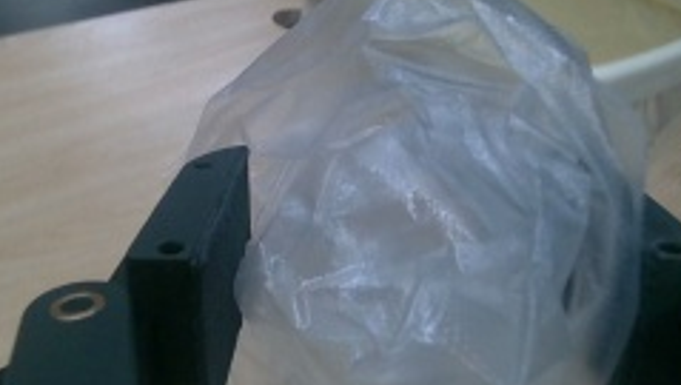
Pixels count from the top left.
Prompt: closer one? point [186, 323] / point [9, 27]
Return JSON.
Response: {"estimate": "point [186, 323]"}

Prompt: closer one? point [64, 278] / point [195, 323]
Return JSON.
Response: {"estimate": "point [195, 323]"}

Prompt: closer one? point [89, 69] / point [64, 215]
Return JSON.
Response: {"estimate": "point [64, 215]"}

Prompt: What's the distance from my viewpoint to point [75, 75]? Measure in centimeters. Return JSON.
Response: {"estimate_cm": 45.2}

Prompt: Taking depth into account, what's the distance between point [89, 69] and point [195, 323]? Measure in centimeters. Return JSON.
Response: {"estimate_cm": 43.5}

